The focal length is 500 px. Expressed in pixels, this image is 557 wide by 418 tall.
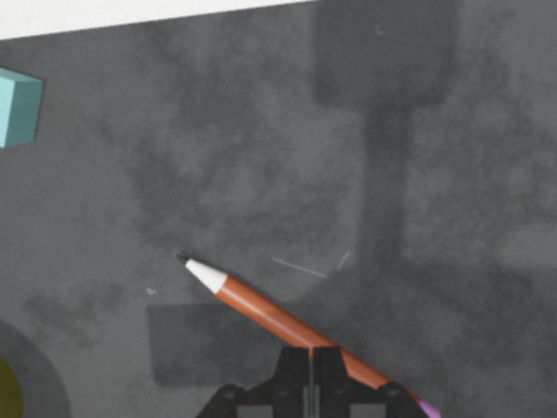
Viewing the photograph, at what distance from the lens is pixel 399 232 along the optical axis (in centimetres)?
17.8

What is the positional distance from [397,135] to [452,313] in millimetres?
71

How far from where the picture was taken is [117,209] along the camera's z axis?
0.18 meters

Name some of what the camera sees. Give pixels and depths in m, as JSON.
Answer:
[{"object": "pen", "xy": [288, 324], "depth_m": 0.180}]

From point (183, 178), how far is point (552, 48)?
13.2 cm

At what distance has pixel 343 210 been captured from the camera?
17.7 centimetres

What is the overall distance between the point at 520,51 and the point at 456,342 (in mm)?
108

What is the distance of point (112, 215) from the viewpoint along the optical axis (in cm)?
18.2

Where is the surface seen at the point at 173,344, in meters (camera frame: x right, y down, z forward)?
(-0.040, 0.052, 0.194)

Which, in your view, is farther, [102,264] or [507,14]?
[102,264]

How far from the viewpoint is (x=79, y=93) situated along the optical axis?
0.562ft

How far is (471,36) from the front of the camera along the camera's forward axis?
16.0 cm

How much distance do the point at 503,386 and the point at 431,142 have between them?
10.3 cm

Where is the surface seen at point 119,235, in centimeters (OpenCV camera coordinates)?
(-5.7, 1.0, 18.3)

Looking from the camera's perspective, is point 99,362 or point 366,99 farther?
point 99,362

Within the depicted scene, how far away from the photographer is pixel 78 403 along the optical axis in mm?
202

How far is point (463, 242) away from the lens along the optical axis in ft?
0.58
